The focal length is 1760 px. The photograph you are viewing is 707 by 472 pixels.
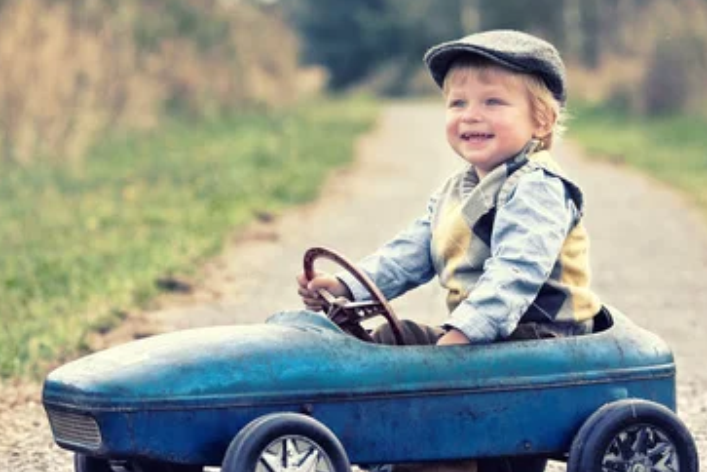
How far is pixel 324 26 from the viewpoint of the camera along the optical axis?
51504mm

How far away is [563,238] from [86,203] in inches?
299

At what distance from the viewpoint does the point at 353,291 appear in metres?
4.89

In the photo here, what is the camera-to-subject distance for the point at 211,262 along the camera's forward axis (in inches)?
382

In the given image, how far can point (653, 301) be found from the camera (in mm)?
9278

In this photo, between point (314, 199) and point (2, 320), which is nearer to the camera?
point (2, 320)

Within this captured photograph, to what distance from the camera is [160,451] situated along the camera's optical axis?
14.0ft

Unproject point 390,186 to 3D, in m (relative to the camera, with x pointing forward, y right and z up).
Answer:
(14.51, 0.30, 0.41)

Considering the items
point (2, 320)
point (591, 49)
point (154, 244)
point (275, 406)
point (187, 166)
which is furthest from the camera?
point (591, 49)

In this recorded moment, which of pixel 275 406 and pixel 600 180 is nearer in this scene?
pixel 275 406

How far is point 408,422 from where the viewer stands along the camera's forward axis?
4.50 meters

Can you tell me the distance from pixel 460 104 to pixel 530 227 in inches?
17.0

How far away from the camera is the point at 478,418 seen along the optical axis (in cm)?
458

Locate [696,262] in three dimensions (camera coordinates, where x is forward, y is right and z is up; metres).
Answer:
(10.79, 2.08, -0.16)

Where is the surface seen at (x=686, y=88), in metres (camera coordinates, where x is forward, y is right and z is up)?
(24.55, 4.62, 2.04)

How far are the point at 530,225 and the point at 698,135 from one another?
16.4 meters

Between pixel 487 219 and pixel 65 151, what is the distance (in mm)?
10307

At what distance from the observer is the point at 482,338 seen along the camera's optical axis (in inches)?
181

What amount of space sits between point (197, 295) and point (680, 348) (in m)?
2.37

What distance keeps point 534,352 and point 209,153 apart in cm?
1115

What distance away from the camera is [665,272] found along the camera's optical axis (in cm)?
1033

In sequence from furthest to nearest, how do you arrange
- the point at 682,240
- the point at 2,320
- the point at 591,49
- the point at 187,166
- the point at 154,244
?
the point at 591,49, the point at 187,166, the point at 682,240, the point at 154,244, the point at 2,320

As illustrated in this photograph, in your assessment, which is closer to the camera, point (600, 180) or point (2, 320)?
point (2, 320)
